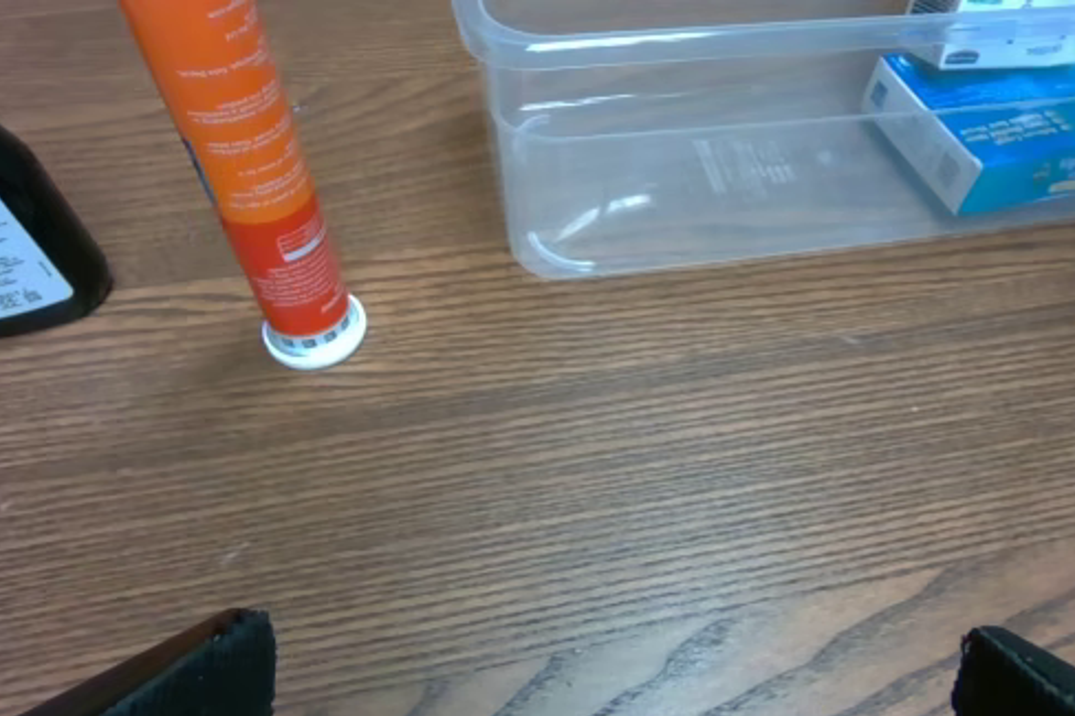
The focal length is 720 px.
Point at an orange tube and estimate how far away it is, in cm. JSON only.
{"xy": [201, 36], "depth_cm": 15.5}
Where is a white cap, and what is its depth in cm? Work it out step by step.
Position in the image: (318, 351)
Opposite edges: (272, 352), (367, 323)
Span in the image = sqrt((367 - 272)^2 + (352 - 323)^2) = 99 px
Real span: about 3.2 cm
Distance = focal length * real span / span in the image = 720 * 3.2 / 99 = 23.3 cm
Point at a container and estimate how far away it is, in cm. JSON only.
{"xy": [695, 146], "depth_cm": 22.8}
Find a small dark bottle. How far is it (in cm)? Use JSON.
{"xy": [5, 263], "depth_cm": 22.3}
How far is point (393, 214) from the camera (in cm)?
28.8
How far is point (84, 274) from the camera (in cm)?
24.2
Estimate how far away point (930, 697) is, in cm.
19.1
